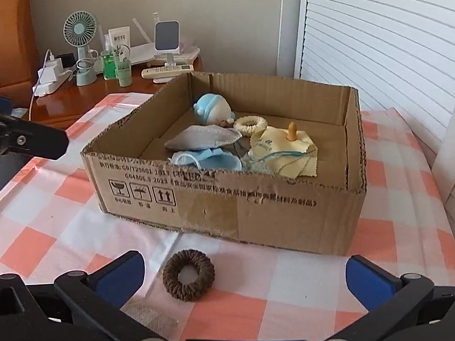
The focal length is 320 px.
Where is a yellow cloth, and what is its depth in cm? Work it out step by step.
Location: (274, 140)
Endpoints: (251, 148), (317, 157)
Size in pixels = √((317 - 251)² + (157 - 148)²) = 67 px
True size ≈ 7.7 cm
Distance from the camera = focal length × true size / size in pixels = 320 × 7.7 / 67 = 36.8 cm
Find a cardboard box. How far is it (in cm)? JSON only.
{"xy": [307, 214], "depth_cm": 24.1}
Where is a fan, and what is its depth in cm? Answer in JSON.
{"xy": [80, 26], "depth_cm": 68.9}
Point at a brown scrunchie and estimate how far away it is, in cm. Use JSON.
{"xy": [185, 292], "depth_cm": 23.1}
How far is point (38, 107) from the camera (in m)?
0.670
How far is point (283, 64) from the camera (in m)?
1.047
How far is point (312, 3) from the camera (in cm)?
83.1
